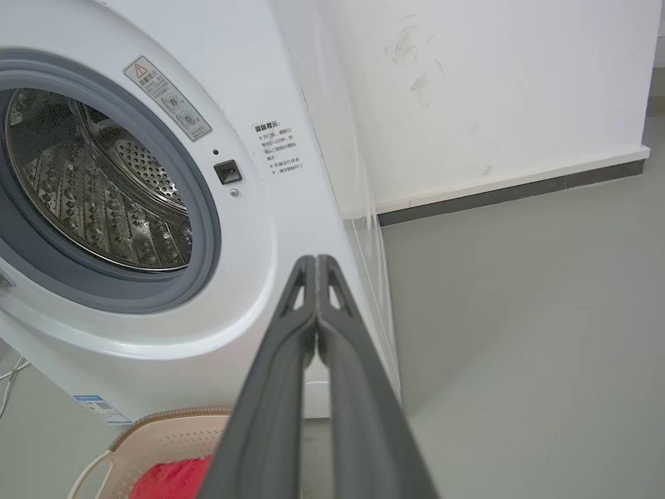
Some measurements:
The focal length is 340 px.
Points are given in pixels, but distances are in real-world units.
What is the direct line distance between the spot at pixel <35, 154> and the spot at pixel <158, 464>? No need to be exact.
around 552mm
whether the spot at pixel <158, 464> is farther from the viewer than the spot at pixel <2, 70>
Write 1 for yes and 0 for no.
1
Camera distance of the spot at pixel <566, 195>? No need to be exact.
around 913mm
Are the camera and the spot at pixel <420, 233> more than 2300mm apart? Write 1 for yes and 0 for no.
0
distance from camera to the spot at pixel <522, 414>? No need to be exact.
around 535mm
